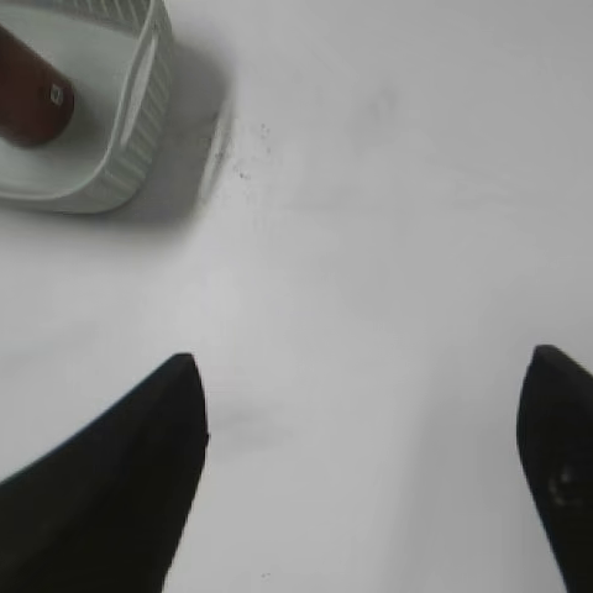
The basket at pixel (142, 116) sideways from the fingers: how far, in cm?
left: 11.8cm
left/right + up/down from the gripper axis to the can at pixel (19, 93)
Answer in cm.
left: 18.6cm, then up: 2.5cm
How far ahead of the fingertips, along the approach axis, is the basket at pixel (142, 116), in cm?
about 24.6cm
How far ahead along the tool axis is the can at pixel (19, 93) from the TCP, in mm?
about 253mm
